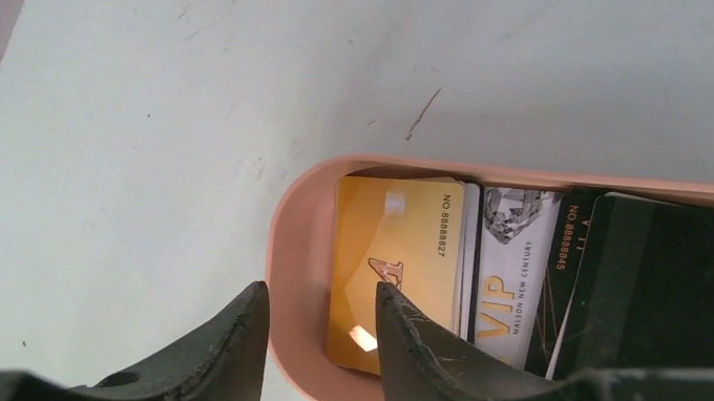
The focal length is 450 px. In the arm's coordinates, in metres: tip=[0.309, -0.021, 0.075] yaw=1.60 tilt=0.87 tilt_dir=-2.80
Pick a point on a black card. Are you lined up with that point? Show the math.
Black card: at (674, 256)
Spot straight below the gripper: (362, 272)
Error right in the picture: about 0.115 m
Error up in the picture: about 0.011 m
Picture right, in the arm's axes = (cos(yaw), sin(yaw)) = (cos(1.60), sin(1.60)) = (-0.029, 1.000)
Picture up, in the arm's axes = (-sin(yaw), cos(yaw)) = (-1.000, -0.029)
Move = error right * picture right + error up * picture up = 0.115 * (-0.029, 1.000) + 0.011 * (-1.000, -0.029) = (-0.014, 0.115) m
Target = tip + move = (0.309, -0.021) + (-0.014, 0.115) = (0.295, 0.094) m
Length of the move = sqrt((-0.014)^2 + 0.115^2) = 0.116 m
Lined up (within 0.02 m)? 0.116 >= 0.02, so no
